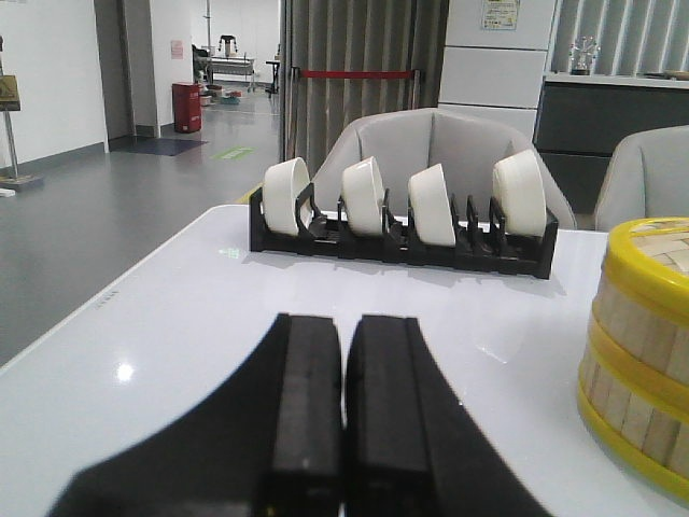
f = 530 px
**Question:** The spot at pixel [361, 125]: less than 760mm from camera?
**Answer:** No

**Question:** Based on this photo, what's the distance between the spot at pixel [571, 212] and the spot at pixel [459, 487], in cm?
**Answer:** 93.1cm

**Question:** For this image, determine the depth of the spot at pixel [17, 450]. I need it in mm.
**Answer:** 360mm

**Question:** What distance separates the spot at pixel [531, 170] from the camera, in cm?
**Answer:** 66.2cm

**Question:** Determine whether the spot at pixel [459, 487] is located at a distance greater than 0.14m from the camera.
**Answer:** No

